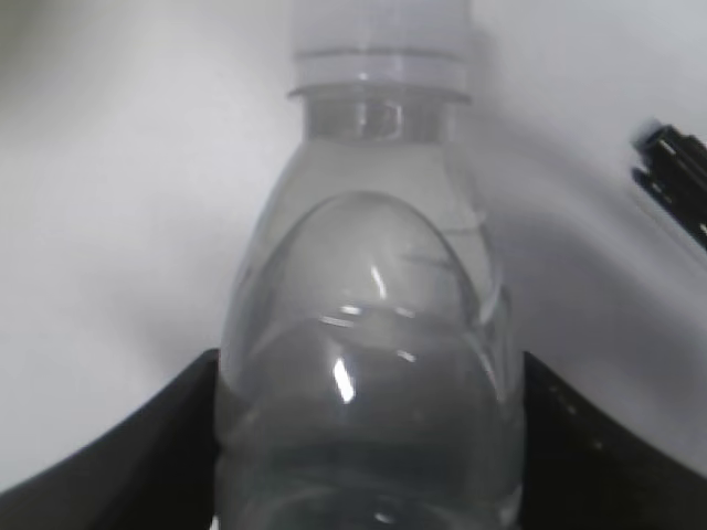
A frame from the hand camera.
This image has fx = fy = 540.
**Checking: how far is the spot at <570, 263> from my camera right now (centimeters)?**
12.3 centimeters

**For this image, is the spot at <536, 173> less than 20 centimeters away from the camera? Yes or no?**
Yes

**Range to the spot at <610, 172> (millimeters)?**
119 millimeters

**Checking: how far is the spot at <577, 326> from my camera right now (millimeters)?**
126 millimeters

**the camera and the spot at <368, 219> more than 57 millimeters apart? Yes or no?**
Yes

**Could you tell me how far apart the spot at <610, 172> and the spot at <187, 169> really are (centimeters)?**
9.6 centimeters

